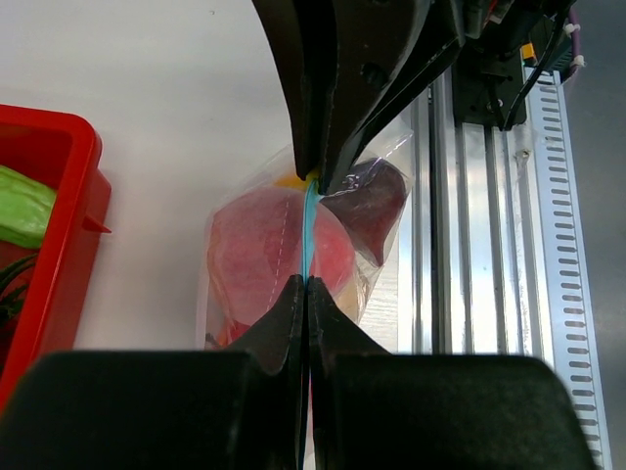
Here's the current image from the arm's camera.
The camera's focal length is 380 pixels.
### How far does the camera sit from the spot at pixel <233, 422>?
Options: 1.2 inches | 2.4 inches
1.2 inches

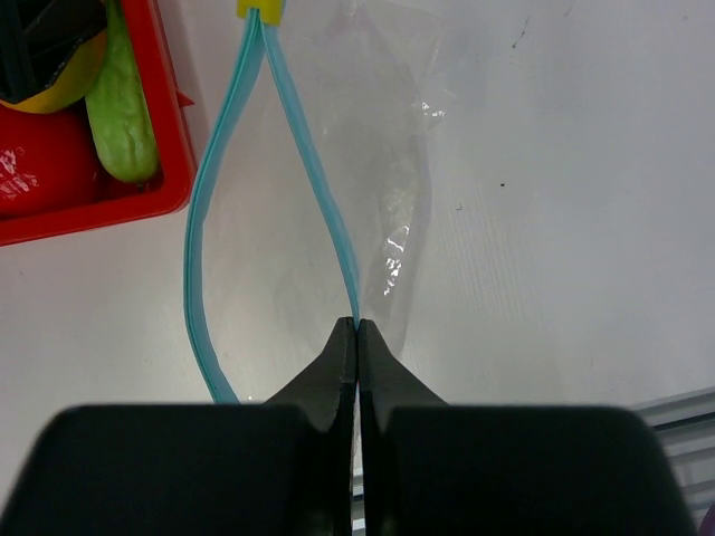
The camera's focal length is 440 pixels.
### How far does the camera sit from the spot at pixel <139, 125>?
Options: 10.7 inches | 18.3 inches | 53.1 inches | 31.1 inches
10.7 inches

